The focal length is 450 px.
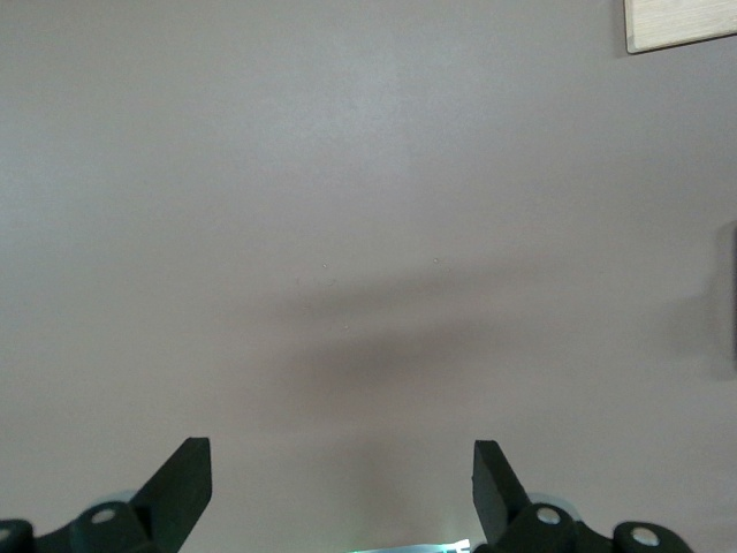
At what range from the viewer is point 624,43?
1.592 ft

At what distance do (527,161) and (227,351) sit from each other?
17.26 inches

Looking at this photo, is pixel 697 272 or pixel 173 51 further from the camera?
pixel 697 272

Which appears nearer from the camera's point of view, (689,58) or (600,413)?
(689,58)

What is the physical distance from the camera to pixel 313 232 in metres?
0.54

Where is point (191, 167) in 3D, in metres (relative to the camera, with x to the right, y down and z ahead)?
(-0.214, -0.135, 0.526)

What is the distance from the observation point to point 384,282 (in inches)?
21.72

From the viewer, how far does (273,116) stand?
1.678 ft

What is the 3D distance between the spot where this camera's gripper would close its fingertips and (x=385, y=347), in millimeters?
408

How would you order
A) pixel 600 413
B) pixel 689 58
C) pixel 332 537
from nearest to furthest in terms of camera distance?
pixel 689 58
pixel 600 413
pixel 332 537

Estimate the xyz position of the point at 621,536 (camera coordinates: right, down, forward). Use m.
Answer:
(0.054, 0.056, 0.096)

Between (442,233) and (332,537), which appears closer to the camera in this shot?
(442,233)

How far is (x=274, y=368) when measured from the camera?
58.1cm

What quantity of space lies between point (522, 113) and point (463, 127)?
6.8 centimetres

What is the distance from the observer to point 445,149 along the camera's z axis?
515mm

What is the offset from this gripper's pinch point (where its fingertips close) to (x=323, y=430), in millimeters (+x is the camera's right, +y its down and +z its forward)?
(-56, 138, 435)

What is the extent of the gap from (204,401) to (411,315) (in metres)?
0.30

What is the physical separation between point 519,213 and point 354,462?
1.287 feet

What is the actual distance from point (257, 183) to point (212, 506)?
0.46 meters

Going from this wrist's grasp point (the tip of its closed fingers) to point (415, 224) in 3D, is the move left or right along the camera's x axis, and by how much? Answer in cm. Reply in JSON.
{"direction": "right", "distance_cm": 6.2}

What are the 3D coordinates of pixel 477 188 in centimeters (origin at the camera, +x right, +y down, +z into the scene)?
(12.4, -10.9, 52.4)

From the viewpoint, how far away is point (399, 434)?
59.7cm

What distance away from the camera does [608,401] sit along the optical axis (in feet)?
1.90

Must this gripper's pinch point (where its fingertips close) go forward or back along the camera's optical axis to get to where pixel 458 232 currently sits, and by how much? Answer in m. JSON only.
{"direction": "forward", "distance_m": 0.372}

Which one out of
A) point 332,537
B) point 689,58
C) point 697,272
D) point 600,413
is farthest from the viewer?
point 332,537

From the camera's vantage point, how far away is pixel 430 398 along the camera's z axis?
58.5cm

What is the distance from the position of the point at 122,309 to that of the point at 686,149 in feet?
2.33
